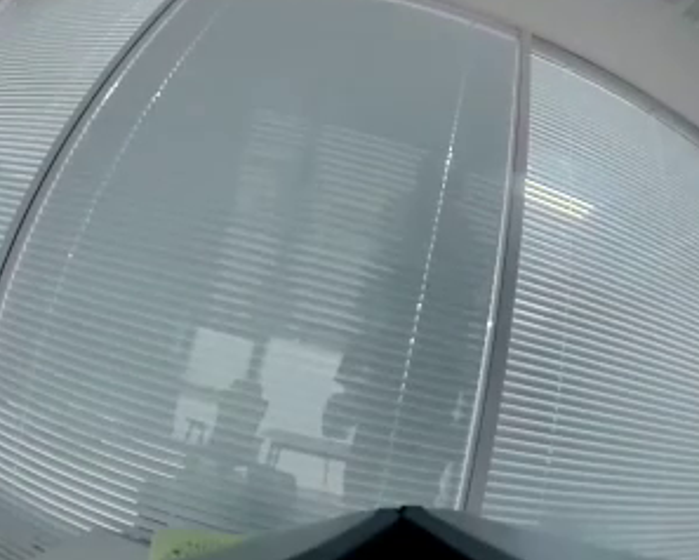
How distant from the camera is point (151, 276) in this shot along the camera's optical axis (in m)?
0.671

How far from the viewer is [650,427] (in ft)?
1.981

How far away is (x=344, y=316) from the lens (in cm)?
66.4

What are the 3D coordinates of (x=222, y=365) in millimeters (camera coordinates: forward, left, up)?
(622, 233, -151)

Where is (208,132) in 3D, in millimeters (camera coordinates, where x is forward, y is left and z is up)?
(789, 323, 339)

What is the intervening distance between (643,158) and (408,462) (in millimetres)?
1117

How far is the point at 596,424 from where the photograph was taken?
23.81 inches

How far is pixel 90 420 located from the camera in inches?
22.45

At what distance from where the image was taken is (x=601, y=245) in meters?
0.751

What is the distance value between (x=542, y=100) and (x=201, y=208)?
940 millimetres

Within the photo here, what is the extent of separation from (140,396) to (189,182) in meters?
0.443

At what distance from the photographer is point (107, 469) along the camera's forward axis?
54.2 centimetres

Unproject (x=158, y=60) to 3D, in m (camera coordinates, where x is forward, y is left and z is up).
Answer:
(0.867, 0.519, 0.602)

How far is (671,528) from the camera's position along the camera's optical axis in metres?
0.514

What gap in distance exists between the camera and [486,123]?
2.773ft

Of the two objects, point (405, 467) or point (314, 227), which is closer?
point (405, 467)

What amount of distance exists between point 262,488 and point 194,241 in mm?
487

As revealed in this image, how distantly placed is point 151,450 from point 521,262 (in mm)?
828

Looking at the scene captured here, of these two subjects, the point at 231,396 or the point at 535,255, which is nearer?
the point at 231,396

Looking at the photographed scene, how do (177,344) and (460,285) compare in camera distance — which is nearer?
(177,344)

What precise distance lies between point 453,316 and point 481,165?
38.2 centimetres
